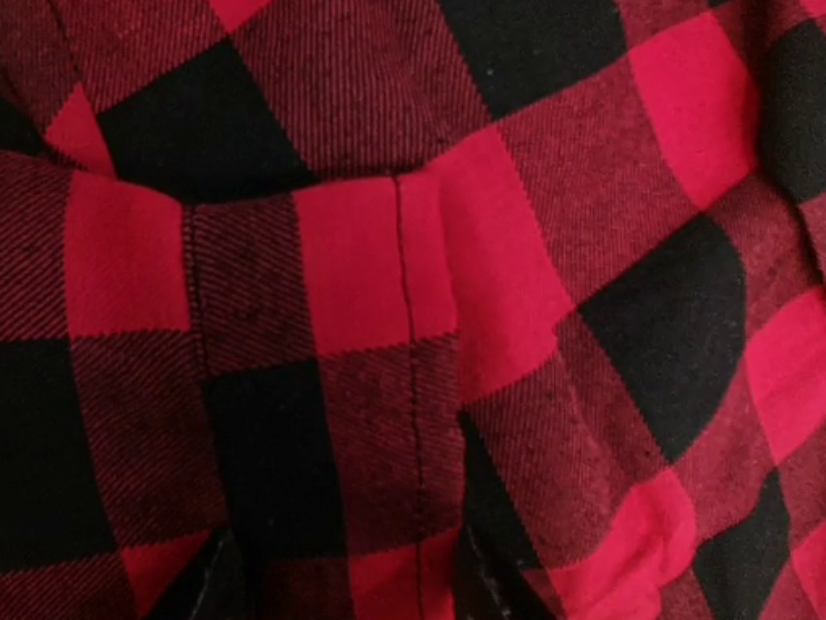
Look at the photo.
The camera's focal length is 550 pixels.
Q: in the end effector's frame, how should the end effector translate to align with the flannel (centimeters)?
0.1 right, 4.8 up

What distance is the flannel from the camera at (centimeters)?
8.8

